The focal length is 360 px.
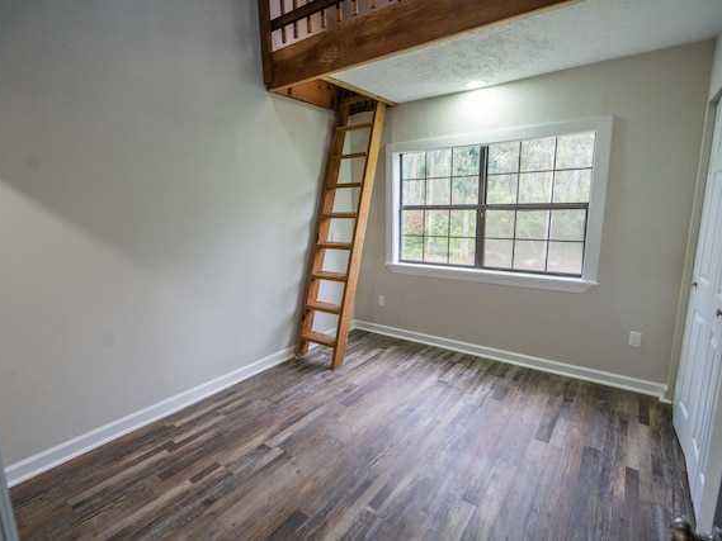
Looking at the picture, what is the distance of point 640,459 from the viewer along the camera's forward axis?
1999mm

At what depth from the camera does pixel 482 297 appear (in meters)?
3.32

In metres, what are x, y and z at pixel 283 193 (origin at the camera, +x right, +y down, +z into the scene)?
(-0.67, -0.67, 3.13)

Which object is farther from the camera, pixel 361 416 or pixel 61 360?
pixel 361 416

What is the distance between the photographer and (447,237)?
357cm

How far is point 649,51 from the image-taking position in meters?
2.39

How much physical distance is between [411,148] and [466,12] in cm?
163

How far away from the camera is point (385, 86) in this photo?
2955mm

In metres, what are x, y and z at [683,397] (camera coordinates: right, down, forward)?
(1.91, 0.75, 2.17)

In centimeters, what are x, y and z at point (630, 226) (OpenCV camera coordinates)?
(192, -32, 261)

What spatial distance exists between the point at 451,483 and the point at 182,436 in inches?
63.7

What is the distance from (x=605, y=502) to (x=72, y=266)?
9.71 feet

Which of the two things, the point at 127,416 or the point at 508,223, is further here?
the point at 508,223

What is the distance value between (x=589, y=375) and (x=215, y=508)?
2794mm

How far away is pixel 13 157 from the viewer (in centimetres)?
172

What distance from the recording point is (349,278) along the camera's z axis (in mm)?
3251

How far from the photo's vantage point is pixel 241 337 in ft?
9.63

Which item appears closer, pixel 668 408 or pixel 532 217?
pixel 668 408

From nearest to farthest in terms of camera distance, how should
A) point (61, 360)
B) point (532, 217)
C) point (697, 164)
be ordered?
1. point (61, 360)
2. point (697, 164)
3. point (532, 217)

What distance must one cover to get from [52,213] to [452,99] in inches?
119

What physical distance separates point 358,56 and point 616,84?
1808 mm

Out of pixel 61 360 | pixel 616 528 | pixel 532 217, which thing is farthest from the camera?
pixel 532 217

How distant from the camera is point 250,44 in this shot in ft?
8.82
